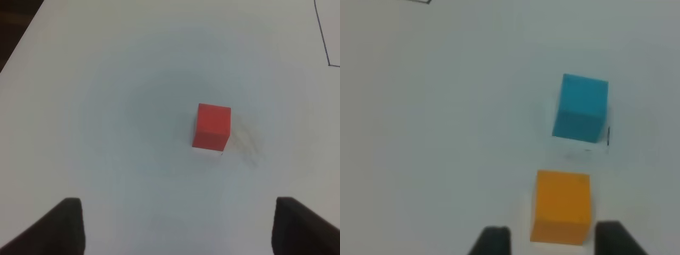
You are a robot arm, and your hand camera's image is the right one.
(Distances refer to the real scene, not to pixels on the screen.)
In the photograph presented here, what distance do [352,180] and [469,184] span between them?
9.0cm

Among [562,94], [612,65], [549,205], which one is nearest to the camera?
[549,205]

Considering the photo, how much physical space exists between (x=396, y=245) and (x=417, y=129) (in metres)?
0.11

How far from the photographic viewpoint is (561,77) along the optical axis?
0.48 meters

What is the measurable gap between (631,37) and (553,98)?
12.9 cm

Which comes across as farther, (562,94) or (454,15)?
(454,15)

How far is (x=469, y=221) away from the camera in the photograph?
0.38 metres

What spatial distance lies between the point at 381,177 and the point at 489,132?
97 mm

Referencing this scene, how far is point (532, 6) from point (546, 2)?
0.02 meters

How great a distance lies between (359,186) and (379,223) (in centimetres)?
3.7

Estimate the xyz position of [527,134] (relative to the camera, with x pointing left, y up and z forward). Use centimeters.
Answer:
(-1.5, -0.7, 43.8)

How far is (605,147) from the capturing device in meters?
0.44

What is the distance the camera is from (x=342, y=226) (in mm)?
371

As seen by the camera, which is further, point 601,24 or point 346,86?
point 601,24

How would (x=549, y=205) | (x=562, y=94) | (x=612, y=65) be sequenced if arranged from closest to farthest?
(x=549, y=205), (x=562, y=94), (x=612, y=65)

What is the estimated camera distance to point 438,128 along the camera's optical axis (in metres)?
0.43

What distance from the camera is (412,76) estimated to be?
1.537 feet

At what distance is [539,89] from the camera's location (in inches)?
18.60

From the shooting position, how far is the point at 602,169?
42.3cm

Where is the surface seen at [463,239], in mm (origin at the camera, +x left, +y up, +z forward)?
(34, -82, 372)

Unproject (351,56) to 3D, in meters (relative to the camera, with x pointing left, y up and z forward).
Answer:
(0.149, 0.067, 0.478)

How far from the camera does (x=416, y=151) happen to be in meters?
0.42

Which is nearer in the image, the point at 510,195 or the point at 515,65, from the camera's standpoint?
the point at 510,195
